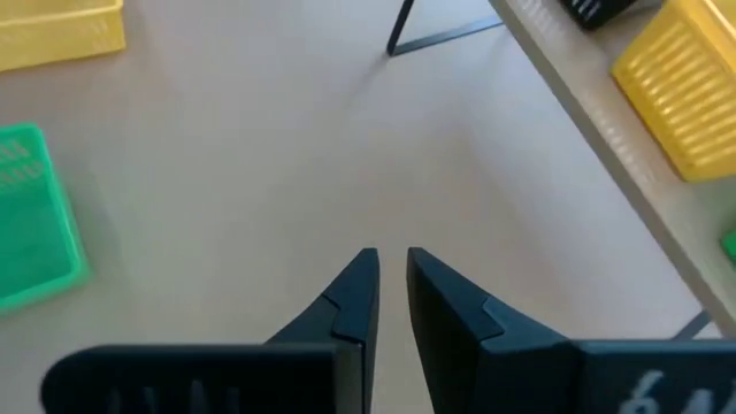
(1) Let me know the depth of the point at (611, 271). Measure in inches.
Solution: 14.4
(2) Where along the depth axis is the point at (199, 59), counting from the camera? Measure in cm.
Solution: 35.2
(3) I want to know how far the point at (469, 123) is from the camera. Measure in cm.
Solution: 39.2
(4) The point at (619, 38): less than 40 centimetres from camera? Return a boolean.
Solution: true
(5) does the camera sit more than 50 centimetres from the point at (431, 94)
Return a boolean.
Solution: false
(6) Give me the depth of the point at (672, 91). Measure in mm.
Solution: 216
